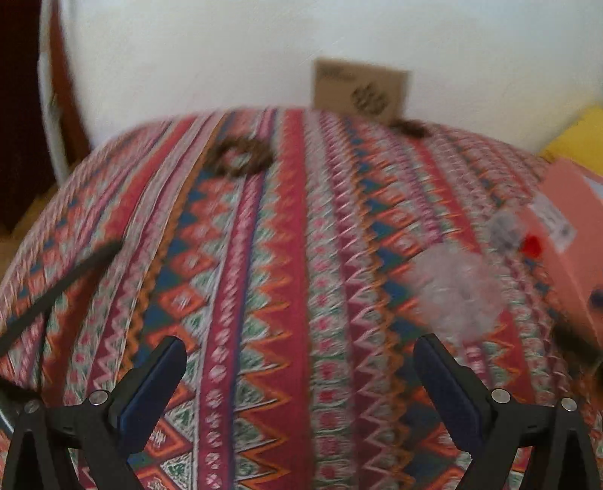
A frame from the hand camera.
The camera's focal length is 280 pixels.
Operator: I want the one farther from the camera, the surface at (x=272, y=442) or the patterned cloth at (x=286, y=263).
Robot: the patterned cloth at (x=286, y=263)
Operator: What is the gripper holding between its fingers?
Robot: Nothing, it's empty
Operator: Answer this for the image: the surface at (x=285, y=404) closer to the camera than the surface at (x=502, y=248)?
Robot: yes
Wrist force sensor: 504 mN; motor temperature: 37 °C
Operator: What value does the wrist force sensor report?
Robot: The wrist force sensor reads 504 mN.
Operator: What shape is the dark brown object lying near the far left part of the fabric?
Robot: A ring
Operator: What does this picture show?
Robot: A gripper's two fingers reach over a colourful striped, patterned cloth with a brown ring, a clear crumpled-looking item and a few other objects on it, and a cardboard box near a white wall.
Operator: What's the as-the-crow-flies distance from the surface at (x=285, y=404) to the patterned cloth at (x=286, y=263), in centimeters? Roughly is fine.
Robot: 12cm
